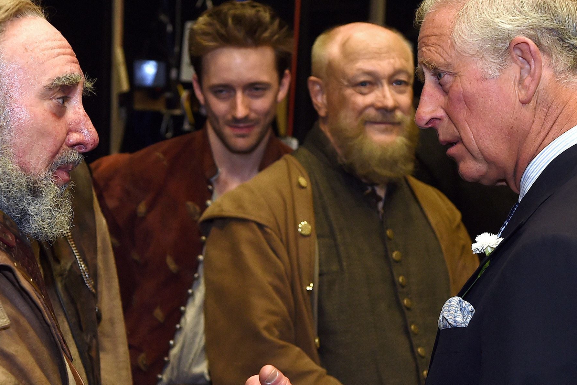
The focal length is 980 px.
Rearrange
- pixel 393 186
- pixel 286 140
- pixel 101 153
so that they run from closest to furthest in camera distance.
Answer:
pixel 393 186, pixel 286 140, pixel 101 153

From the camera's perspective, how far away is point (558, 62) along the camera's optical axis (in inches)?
59.2

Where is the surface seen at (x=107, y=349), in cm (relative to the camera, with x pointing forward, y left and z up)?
(245, 46, -40)

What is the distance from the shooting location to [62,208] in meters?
1.72

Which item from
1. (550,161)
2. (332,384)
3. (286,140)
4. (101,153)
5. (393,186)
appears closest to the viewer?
(550,161)

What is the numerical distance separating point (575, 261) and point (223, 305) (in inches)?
53.2

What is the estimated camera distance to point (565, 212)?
1.36m

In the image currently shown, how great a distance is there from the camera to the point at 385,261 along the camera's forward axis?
267 centimetres

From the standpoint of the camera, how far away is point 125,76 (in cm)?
459

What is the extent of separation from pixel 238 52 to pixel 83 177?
79 centimetres

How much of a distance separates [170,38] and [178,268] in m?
1.77

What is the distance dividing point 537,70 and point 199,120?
2.71 meters

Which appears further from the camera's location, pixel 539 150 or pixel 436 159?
pixel 436 159

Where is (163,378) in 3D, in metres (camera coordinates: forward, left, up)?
(2.89, 0.37, -0.55)

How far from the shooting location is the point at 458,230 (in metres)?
2.87

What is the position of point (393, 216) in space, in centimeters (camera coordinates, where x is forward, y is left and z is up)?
(275, -29, -7)

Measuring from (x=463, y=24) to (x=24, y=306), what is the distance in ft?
2.63

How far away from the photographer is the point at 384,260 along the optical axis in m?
2.67

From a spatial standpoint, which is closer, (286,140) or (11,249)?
(11,249)

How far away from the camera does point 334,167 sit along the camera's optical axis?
9.00 ft

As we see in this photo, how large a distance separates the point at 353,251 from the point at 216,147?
0.70 meters

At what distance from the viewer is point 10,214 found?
1.63 metres

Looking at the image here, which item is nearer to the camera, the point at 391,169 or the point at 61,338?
the point at 61,338
